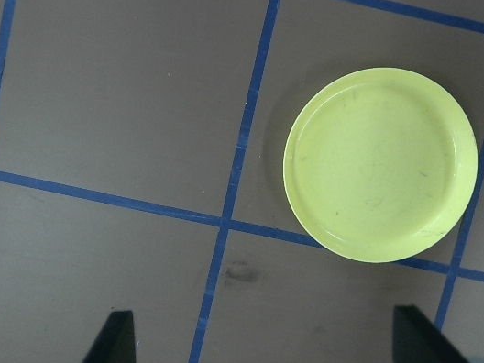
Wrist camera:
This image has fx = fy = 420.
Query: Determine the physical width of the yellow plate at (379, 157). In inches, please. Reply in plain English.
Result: About 7.3 inches, judging by the image.
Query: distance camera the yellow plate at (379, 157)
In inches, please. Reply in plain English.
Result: About 16.2 inches from the camera.
